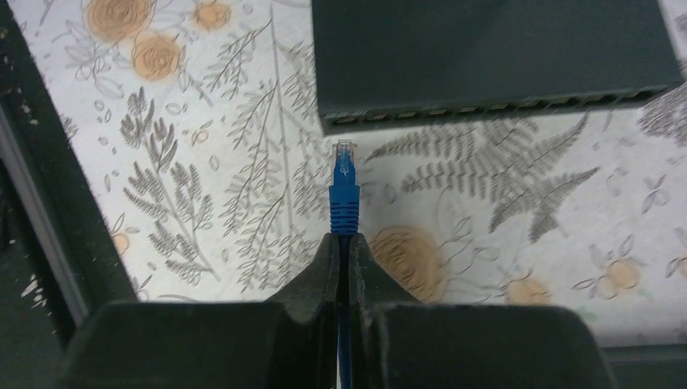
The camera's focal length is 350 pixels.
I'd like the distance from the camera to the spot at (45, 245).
17.6 cm
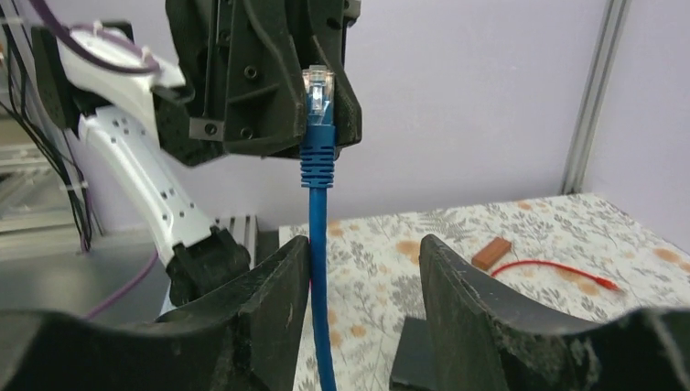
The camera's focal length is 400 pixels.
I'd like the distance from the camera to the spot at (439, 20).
69.6 cm
